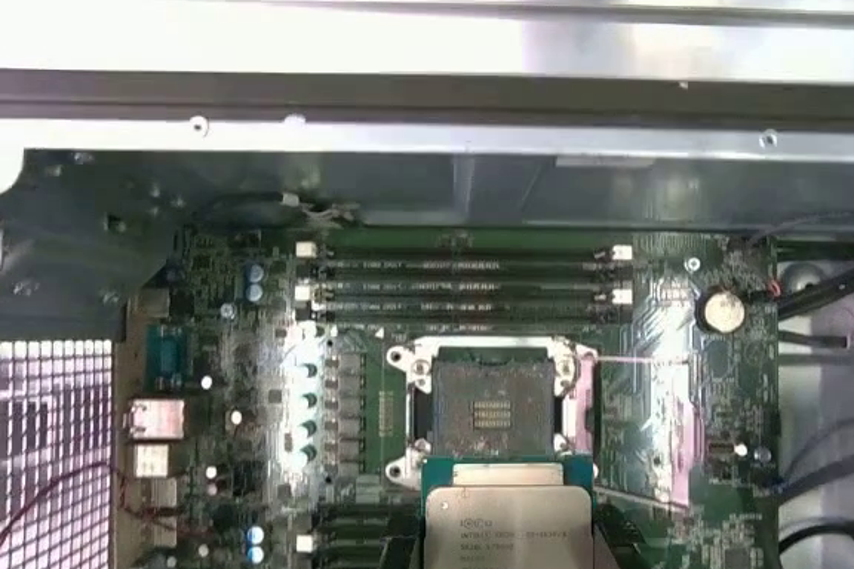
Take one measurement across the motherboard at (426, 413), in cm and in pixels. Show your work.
Physical size: about 30.3 cm
Edges: (129, 411), (776, 416)
Size in pixels = sqrt((776 - 129)^2 + (416 - 411)^2) = 647 px
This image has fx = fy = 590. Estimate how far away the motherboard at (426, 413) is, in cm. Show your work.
Distance from the camera = focal length * physical size / size in pixels = 590 * 30.3 / 647 = 27.6 cm
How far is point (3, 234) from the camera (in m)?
0.153
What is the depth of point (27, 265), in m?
0.167
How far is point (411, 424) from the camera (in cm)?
28.5
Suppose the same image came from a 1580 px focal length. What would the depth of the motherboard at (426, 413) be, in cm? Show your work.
Distance from the camera = focal length * physical size / size in pixels = 1580 * 30.3 / 647 = 74.0 cm
